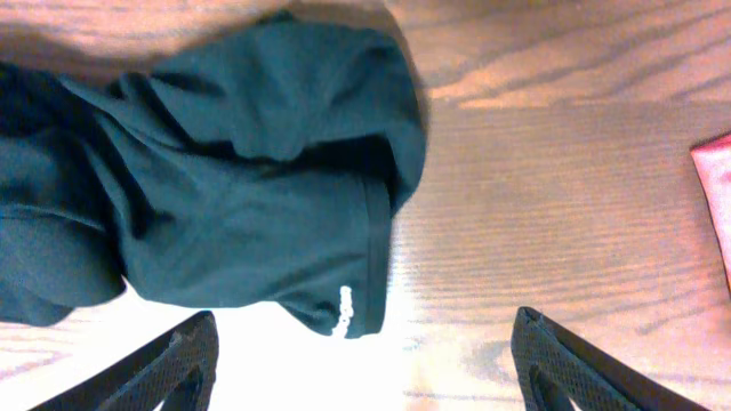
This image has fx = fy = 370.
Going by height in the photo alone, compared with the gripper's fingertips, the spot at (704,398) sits lower.
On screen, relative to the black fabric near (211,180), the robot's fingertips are lower.
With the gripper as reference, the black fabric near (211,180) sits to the left.
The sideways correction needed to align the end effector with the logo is 0.012 m to the left.
